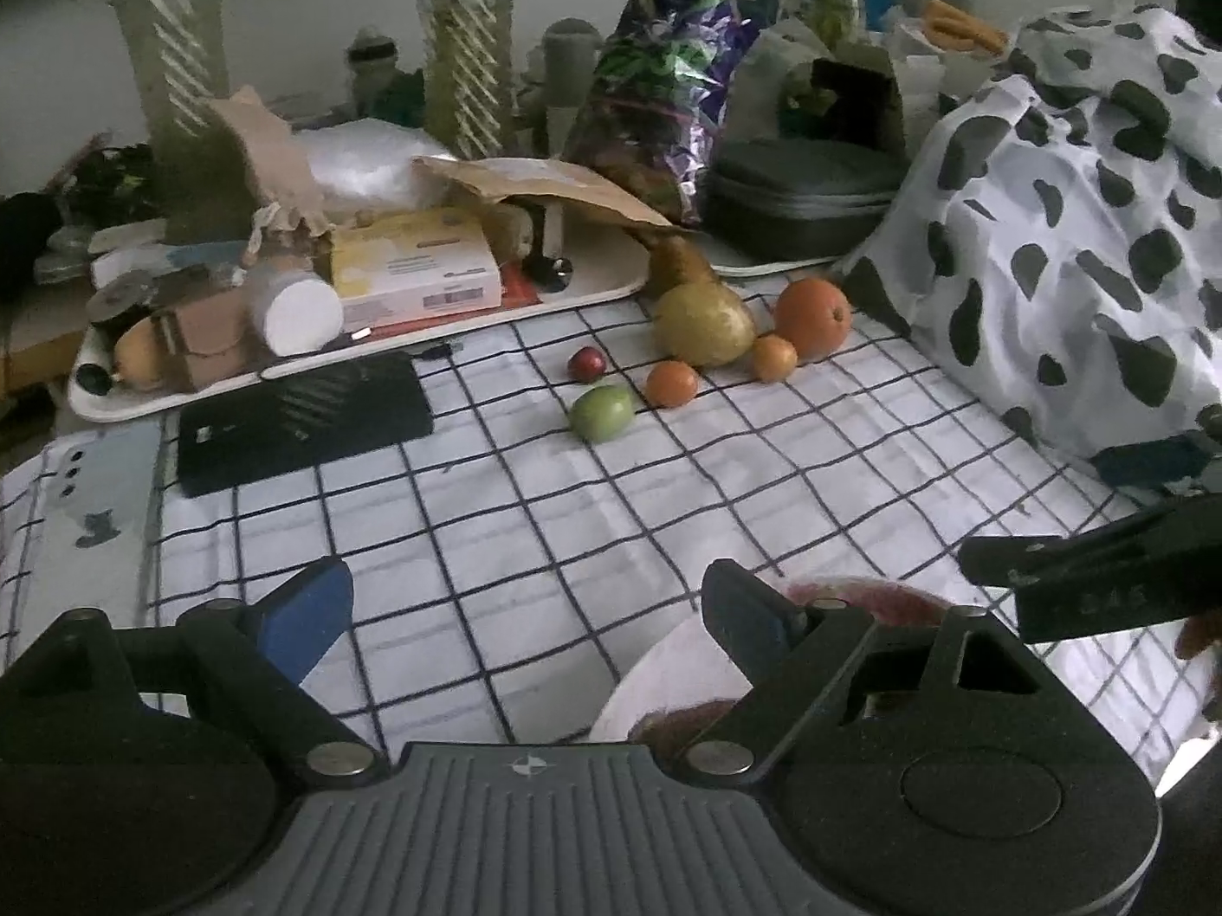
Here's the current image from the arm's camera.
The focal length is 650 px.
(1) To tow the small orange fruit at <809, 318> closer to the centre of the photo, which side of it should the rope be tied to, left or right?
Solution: Left.
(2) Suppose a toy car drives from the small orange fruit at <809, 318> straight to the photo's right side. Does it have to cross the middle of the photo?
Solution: No.
